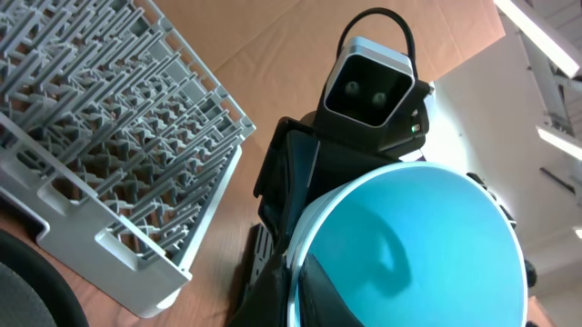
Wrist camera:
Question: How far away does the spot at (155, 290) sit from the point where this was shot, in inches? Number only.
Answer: 13.7

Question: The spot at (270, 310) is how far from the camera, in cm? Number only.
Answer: 6.0

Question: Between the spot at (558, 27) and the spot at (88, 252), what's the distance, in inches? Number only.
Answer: 163.5

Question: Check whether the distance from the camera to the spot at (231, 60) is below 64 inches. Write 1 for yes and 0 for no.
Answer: 1

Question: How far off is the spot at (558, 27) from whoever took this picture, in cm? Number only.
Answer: 293.2

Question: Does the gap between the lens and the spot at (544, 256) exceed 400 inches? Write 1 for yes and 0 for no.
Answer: 0

